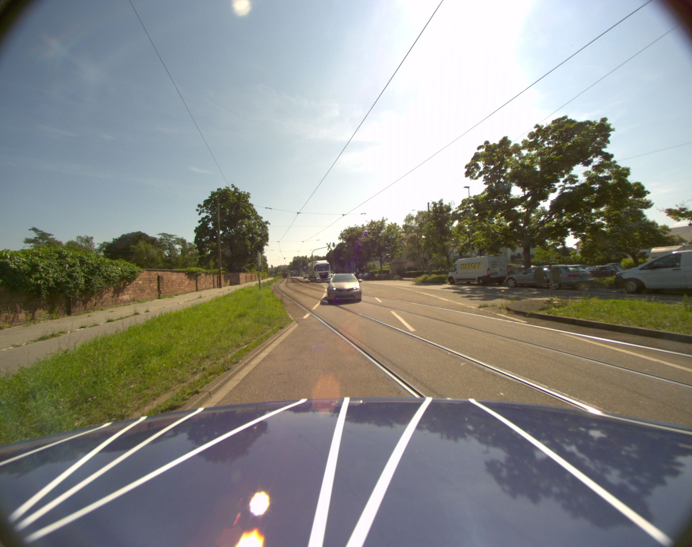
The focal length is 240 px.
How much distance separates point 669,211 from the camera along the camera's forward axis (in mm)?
11527

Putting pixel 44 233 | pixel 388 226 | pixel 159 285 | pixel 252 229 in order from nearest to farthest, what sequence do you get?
1. pixel 159 285
2. pixel 252 229
3. pixel 388 226
4. pixel 44 233

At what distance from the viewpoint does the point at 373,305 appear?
37.8 ft

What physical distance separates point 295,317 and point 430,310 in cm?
530

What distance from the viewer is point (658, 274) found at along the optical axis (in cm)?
1067

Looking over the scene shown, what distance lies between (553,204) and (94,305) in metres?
26.0

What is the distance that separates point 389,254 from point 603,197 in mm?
33555

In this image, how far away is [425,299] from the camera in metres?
12.9

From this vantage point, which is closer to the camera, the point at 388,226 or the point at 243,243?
the point at 243,243

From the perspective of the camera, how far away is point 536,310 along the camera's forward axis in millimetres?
7643

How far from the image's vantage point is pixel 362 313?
940cm

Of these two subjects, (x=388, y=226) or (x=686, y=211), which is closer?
(x=686, y=211)

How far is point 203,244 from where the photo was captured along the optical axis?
4053 cm

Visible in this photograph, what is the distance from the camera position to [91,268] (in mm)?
10500

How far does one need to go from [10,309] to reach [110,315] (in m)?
3.01

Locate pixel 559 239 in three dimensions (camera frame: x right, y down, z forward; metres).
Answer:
(17.86, -3.11, 20.46)

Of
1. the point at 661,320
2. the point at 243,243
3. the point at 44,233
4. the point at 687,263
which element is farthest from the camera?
the point at 44,233

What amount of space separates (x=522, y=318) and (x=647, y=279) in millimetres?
9505

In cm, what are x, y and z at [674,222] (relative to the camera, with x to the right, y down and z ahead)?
(1581, -261, 1176)

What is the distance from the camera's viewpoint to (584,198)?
17.9 meters

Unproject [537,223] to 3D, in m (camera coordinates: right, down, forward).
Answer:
(15.78, -4.33, 20.19)

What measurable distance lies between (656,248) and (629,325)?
40.1m

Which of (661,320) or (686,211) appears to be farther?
(686,211)
